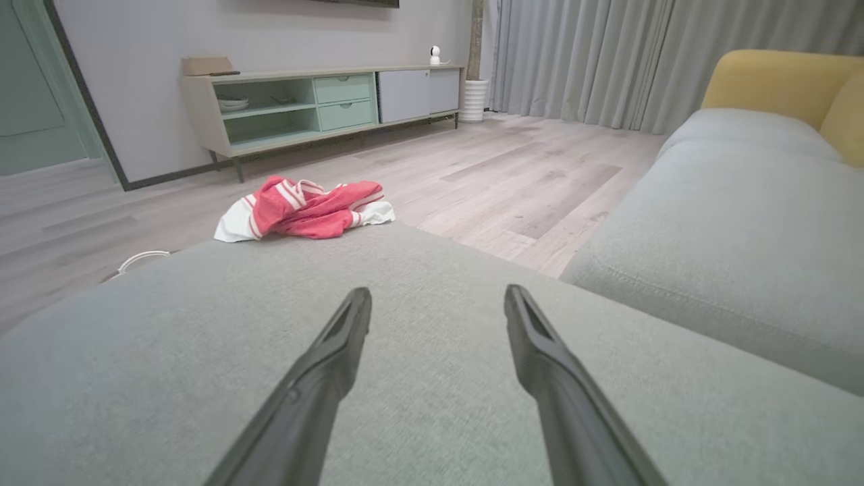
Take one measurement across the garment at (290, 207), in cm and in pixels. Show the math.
Physical size ≈ 25.1 cm
Edges: (228, 210), (390, 204)
Apparent size = √((390 − 228)² + (210 − 204)²) = 162 px
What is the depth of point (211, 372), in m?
0.267
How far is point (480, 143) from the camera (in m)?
2.510
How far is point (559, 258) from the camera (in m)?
1.136
